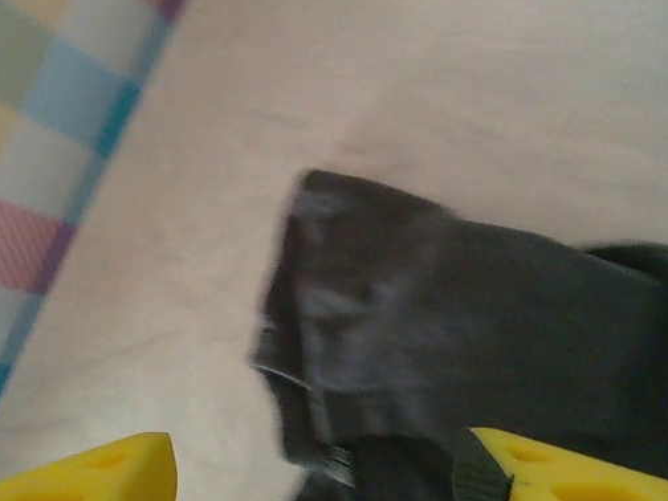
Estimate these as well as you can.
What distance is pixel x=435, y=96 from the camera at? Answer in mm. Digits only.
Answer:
358
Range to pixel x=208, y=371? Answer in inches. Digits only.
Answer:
15.2
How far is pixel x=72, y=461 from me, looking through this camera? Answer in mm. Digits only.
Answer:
75
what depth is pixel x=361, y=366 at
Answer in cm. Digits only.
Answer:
29.1
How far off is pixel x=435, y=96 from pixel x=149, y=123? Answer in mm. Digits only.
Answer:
293
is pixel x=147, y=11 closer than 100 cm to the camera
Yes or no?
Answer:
Yes
